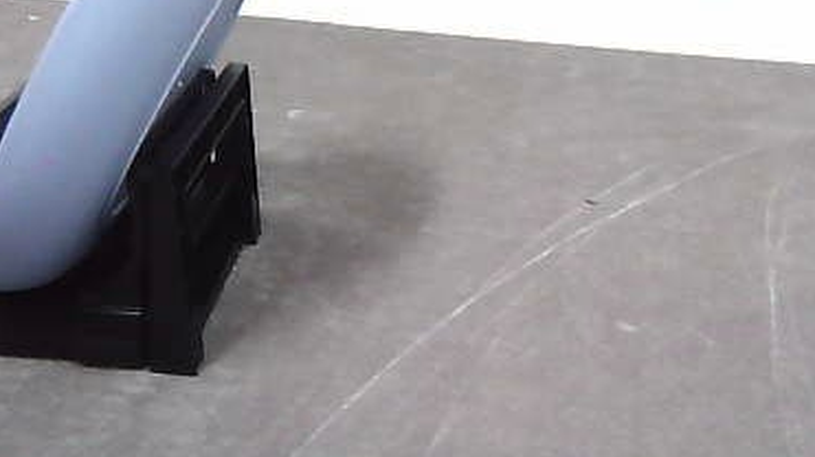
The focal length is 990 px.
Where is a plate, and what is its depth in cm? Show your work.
Position in the image: (152, 14)
Edges: (57, 26), (169, 96)
Apparent size = √((169 - 57)² + (96 - 26)²) = 132 px
True size ≈ 3.9 cm
Distance = focal length · true size / apparent size = 990 · 3.9 / 132 = 29.2 cm
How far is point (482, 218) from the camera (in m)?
0.490
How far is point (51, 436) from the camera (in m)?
0.324
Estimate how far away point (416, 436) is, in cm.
34.2
